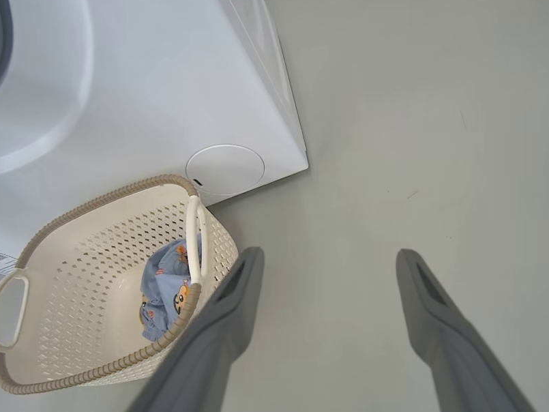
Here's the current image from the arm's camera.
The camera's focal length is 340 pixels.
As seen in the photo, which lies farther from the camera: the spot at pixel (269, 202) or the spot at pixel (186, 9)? spot at pixel (269, 202)
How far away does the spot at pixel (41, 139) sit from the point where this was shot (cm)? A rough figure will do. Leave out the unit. 41
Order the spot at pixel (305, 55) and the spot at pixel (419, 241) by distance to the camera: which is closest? spot at pixel (419, 241)
